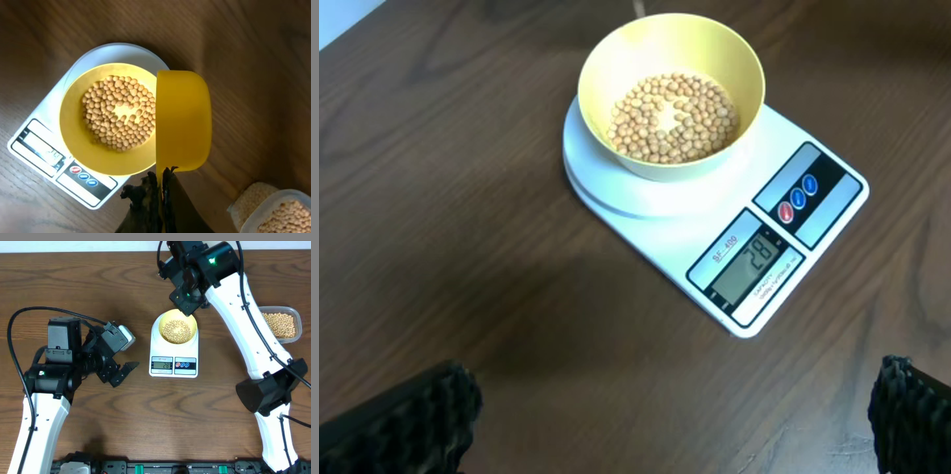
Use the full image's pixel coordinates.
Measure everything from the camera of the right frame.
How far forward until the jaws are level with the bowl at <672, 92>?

Approximately 10.0 in.

